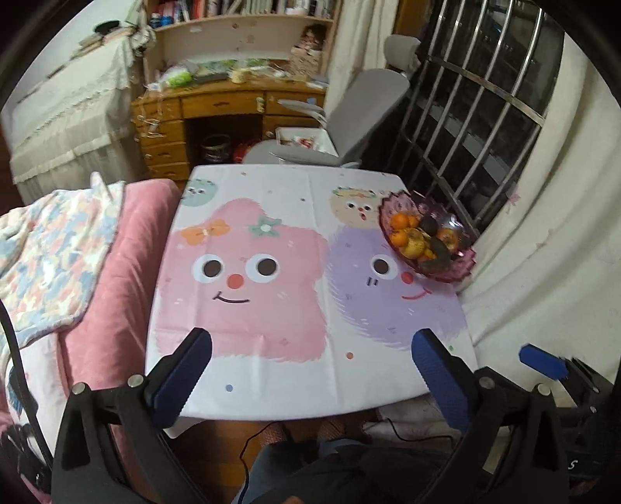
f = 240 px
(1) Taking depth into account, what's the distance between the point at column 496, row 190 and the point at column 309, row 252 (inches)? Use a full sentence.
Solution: The estimated distance from the point at column 309, row 252 to the point at column 496, row 190 is 20.4 inches.
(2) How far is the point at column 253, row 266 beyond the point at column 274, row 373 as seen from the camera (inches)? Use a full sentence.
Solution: From the camera, the point at column 253, row 266 is more distant than the point at column 274, row 373 by 4.3 inches.
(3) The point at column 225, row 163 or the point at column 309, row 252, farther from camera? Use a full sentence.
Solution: In this photo, of the point at column 225, row 163 and the point at column 309, row 252, the more distant one is the point at column 225, row 163.
